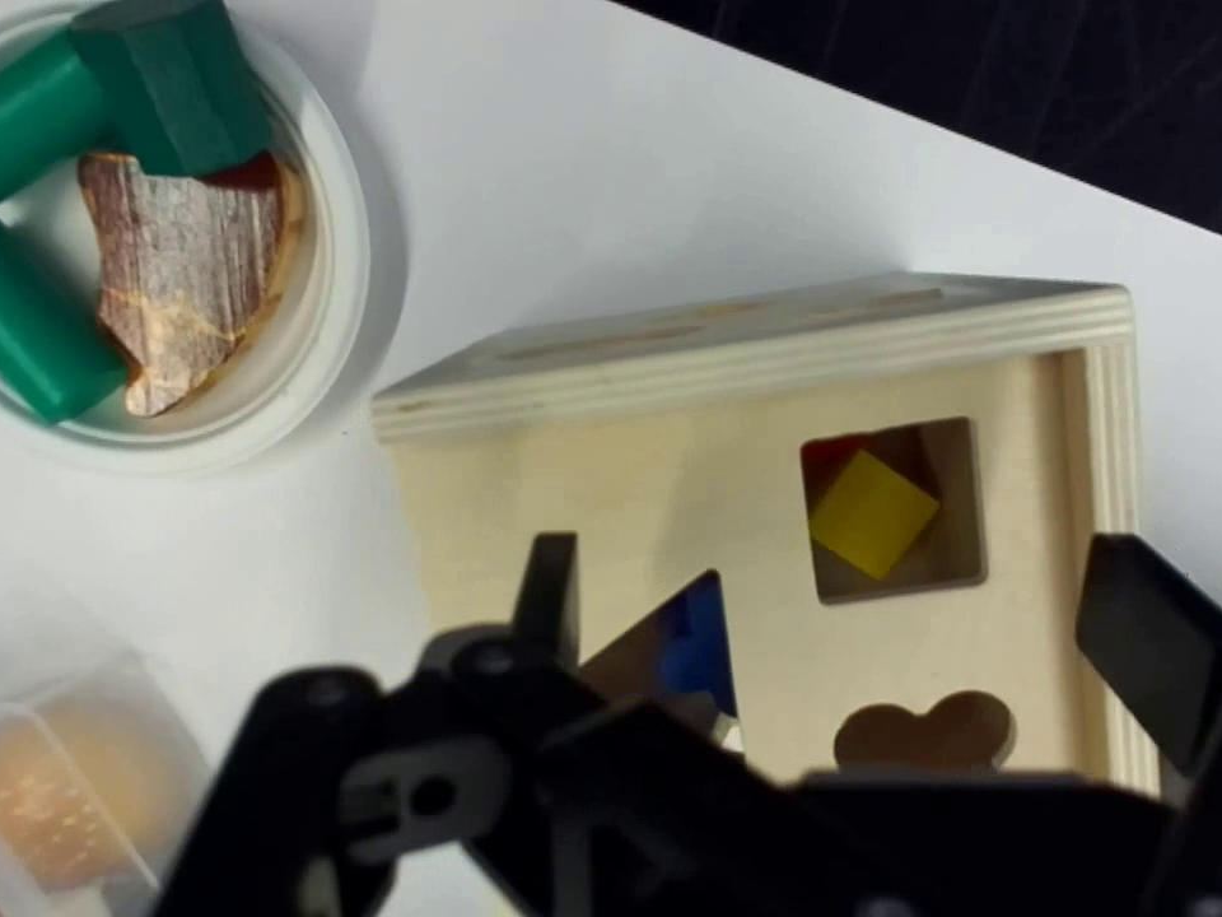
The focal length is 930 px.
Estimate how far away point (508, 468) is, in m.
0.179
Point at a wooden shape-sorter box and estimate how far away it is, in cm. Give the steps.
Pixel: (614, 431)
Edges: (420, 567), (1134, 527)
Apparent span = √((1134 − 420)² + (567 − 527)²) = 715 px
True span ≈ 14.0 cm
Depth = focal length × true span ÷ apparent span = 930 × 14.0 ÷ 715 = 18.2 cm
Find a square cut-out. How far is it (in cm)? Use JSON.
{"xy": [891, 479], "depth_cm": 28.9}
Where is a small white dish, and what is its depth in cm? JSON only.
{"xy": [252, 409], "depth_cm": 30.1}
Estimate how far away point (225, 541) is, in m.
0.325
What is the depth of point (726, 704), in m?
0.202
